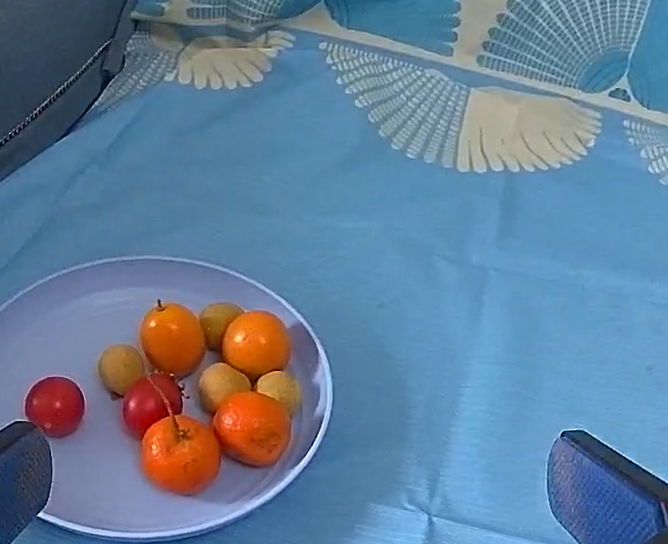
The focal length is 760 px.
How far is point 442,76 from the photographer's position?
683mm

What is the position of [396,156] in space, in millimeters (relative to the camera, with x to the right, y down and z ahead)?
(50, -91, 603)

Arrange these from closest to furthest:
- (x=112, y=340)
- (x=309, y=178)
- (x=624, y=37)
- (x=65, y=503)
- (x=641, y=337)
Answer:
(x=65, y=503)
(x=112, y=340)
(x=641, y=337)
(x=309, y=178)
(x=624, y=37)

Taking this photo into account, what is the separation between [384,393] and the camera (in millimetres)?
426

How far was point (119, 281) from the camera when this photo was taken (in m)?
0.45

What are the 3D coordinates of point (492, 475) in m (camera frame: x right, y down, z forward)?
(0.083, 0.106, 0.385)

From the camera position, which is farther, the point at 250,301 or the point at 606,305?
the point at 606,305

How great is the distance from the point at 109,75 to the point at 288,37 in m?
0.18

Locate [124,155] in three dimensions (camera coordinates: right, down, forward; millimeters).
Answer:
(-162, -90, 575)

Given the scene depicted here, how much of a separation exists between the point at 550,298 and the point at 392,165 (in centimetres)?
17.0

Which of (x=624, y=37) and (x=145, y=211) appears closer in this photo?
(x=145, y=211)

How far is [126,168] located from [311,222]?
0.15 meters

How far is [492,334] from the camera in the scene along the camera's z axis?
47.0 cm

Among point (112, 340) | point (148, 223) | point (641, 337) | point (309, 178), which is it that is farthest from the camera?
point (309, 178)

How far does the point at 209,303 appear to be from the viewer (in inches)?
17.70

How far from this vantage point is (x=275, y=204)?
1.798 feet

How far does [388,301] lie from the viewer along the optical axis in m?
0.49

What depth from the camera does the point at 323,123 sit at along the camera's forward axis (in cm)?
62.0

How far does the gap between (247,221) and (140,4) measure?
12.45 inches

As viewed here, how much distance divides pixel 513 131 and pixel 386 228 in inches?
7.21

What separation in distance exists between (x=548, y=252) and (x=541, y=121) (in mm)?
179

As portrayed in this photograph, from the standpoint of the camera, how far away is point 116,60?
27.37 inches
